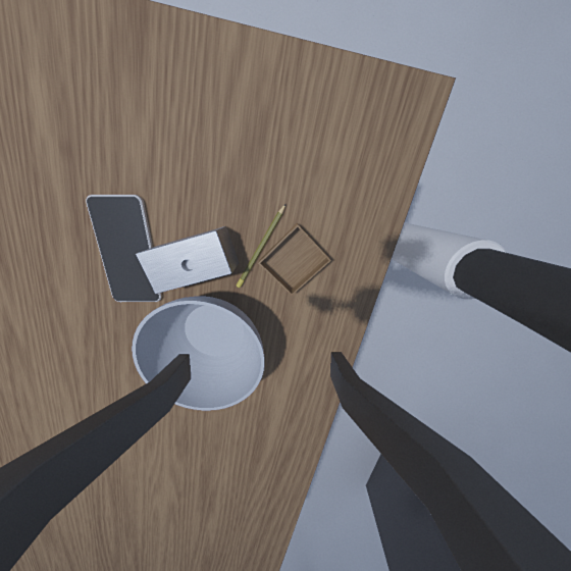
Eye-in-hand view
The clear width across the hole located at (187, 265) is 16 mm.
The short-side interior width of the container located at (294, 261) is 65 mm.
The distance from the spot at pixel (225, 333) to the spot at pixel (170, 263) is 153 mm.
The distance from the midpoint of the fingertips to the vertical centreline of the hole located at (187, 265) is 113 mm.
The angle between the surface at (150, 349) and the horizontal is 71 deg.
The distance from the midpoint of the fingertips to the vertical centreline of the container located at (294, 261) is 28 mm.
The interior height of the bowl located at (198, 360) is 76 mm.
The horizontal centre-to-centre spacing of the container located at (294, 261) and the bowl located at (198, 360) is 183 mm.
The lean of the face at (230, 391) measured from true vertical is 16 deg.
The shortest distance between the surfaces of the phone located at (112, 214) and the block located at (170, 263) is 6 mm.
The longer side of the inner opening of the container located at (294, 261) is 73 mm.
